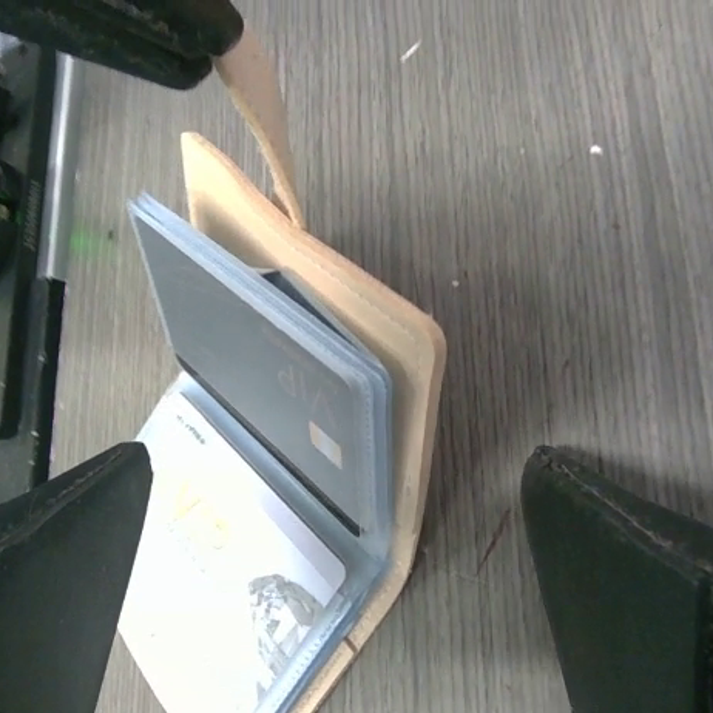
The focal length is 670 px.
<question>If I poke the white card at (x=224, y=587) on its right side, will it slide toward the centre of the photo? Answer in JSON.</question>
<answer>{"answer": "no"}</answer>
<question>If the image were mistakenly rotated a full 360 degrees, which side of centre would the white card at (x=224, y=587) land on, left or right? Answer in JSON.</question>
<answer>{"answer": "left"}</answer>
